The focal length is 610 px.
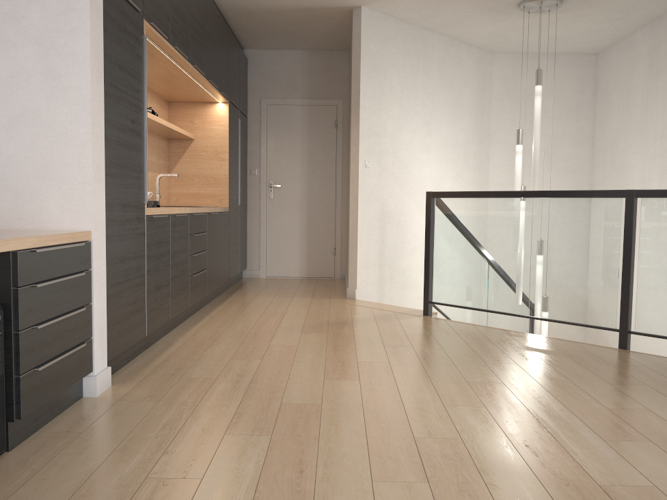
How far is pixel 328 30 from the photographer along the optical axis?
6.30m

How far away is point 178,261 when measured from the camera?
13.7ft

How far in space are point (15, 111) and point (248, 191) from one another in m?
4.60

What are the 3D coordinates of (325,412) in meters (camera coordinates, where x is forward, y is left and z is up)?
(2.57, 0.03, -0.69)

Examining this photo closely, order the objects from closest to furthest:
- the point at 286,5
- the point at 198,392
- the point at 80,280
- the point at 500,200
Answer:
the point at 80,280 < the point at 198,392 < the point at 500,200 < the point at 286,5

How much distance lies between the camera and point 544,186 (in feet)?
23.6

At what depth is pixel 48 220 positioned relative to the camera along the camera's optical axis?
269 cm

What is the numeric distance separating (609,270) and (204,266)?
3030 mm

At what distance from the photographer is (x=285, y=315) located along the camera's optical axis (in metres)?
4.84

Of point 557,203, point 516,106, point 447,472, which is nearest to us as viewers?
point 447,472

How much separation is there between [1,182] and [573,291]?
3.41 meters

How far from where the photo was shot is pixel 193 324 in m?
4.41

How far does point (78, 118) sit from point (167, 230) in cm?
131

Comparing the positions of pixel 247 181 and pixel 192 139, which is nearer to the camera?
pixel 192 139

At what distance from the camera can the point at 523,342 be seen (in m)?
3.97

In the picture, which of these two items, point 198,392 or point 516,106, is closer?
point 198,392

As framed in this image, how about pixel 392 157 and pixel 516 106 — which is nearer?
pixel 392 157

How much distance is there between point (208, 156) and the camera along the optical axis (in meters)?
5.99

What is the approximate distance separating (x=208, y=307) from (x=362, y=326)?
4.77ft

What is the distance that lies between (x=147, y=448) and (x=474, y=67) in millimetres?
5898

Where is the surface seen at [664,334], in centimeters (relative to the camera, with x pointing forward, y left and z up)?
(366, -200, -51)

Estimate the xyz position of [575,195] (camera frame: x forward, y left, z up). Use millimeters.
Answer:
(3988, -1592, 358)

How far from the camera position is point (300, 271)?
730 centimetres
